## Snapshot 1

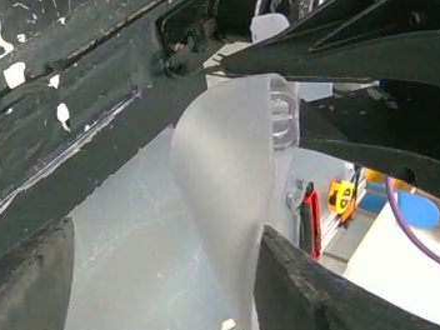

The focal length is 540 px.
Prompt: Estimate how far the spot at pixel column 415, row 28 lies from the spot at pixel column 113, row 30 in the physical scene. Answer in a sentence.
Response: That's roughly 12.4 in.

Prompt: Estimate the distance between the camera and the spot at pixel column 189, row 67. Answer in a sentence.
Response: That's 22.0 in.

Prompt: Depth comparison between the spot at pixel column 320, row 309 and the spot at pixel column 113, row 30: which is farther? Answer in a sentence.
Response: The spot at pixel column 113, row 30 is the farther one.

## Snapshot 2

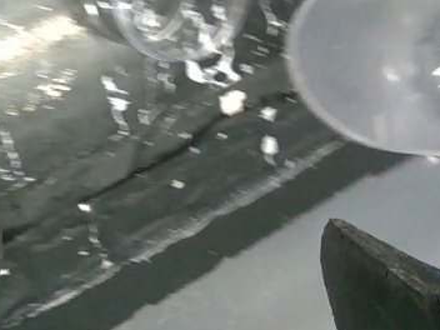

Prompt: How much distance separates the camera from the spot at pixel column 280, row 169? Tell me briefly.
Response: 19.1 in from the camera.

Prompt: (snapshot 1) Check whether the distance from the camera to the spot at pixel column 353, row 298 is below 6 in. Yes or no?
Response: yes

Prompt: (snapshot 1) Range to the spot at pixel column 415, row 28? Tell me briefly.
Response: About 8.7 in.

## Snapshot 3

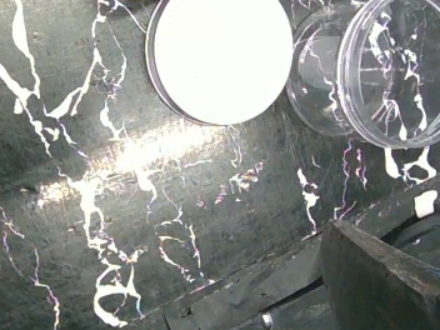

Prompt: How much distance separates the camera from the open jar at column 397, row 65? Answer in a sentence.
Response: Its depth is about 14.0 in.

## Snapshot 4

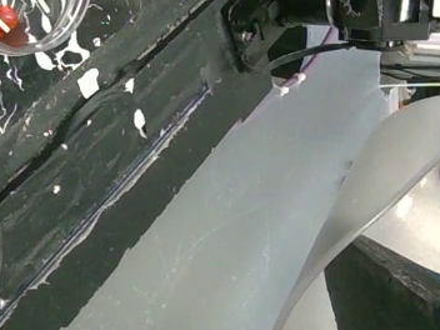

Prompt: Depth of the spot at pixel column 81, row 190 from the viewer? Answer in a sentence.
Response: That's 15.2 in.

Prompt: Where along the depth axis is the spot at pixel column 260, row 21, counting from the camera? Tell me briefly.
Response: Roughly 20.5 in from the viewpoint.

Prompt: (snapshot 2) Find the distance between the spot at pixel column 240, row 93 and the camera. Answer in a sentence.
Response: It's about 17.1 in away.

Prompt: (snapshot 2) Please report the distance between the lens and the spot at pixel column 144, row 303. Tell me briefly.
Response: Looks like 17.6 in.

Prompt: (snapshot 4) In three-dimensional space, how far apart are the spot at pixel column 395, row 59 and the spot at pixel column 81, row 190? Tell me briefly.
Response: About 24.3 in.

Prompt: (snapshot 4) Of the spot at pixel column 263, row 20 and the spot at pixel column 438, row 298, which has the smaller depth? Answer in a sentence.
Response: The spot at pixel column 438, row 298 is nearer.

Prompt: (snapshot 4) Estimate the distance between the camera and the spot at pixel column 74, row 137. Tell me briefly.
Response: 14.7 in or so.

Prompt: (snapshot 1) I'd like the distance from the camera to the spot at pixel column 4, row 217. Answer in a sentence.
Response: The camera is 16.7 in from the spot at pixel column 4, row 217.

